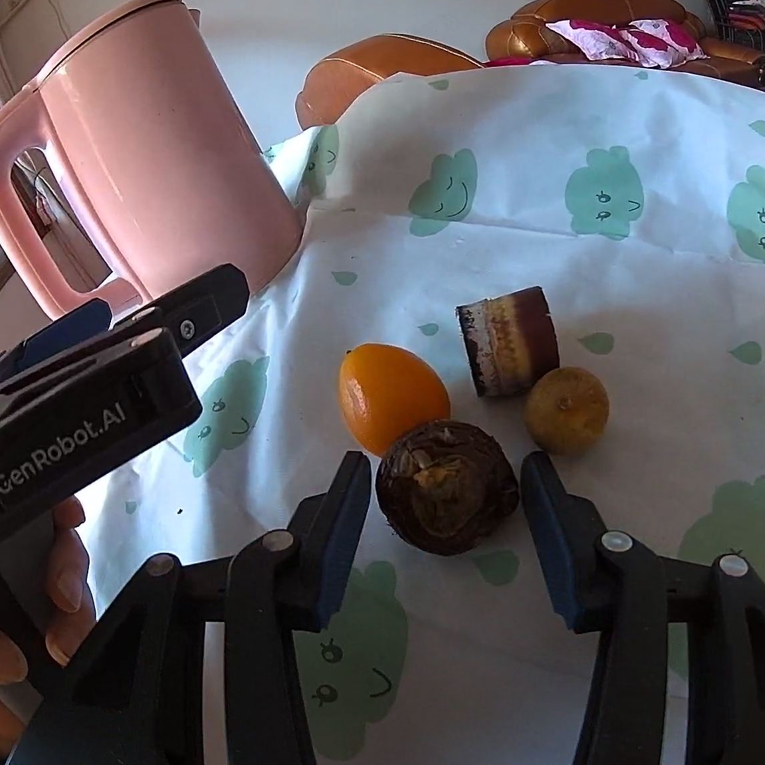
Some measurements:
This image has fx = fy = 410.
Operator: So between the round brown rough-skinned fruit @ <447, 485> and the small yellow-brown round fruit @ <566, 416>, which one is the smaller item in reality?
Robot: small yellow-brown round fruit
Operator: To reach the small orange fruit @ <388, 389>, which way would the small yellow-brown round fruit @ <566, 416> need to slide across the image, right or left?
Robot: left
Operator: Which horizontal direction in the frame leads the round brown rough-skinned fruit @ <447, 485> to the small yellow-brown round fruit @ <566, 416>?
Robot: right
